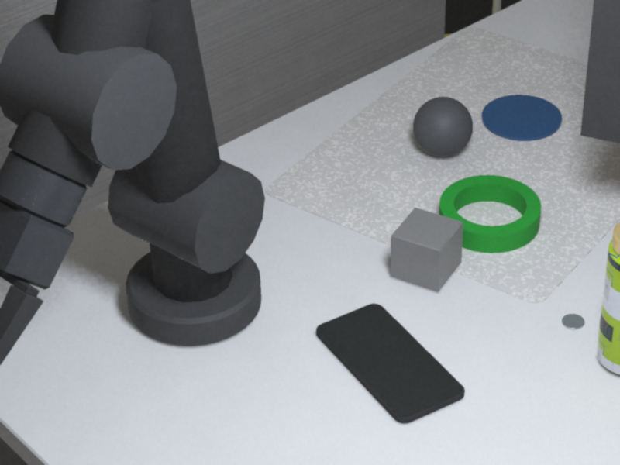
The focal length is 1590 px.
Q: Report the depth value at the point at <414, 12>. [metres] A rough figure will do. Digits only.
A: 2.4
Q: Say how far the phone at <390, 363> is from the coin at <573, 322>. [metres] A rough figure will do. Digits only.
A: 0.2
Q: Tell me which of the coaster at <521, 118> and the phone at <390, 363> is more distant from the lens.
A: coaster
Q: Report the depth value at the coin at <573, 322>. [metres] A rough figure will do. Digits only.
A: 1.6
